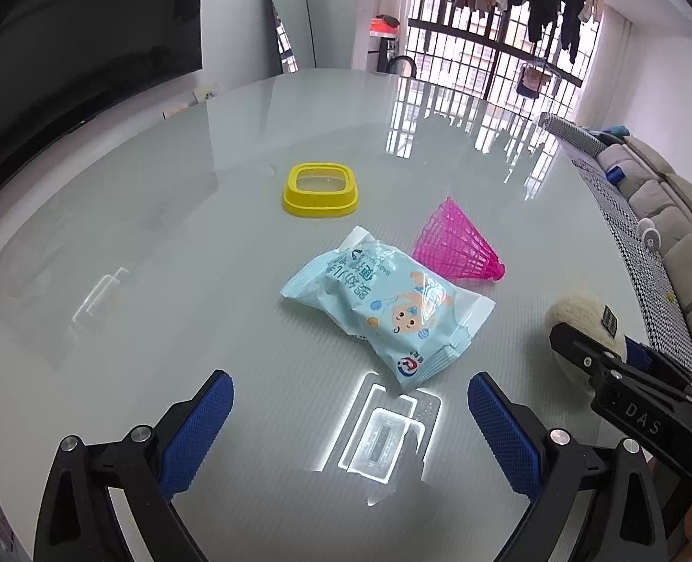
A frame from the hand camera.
Depth reading at the packet at x=385, y=306? Roughly is fine.
Answer:
15 centimetres
Tell me how far into the scene the glossy white table at x=160, y=258 sits, measured from the camera. Roughly is fine.
Answer:
21 centimetres
From this vantage point, how far off is the point at x=441, y=68? Roughly is fine.
Answer:
286 centimetres
Can you tell how far the shuttlecock at x=457, y=248 is from the camera? Roughly is fine.
Answer:
20 centimetres
What's the extra depth of the point at x=538, y=144 beyond the point at x=366, y=432? Roughly is fine.
Answer:
40 centimetres
depth check: the point at x=547, y=255 vs the ball at x=576, y=315, which is farther
Answer:
The point at x=547, y=255
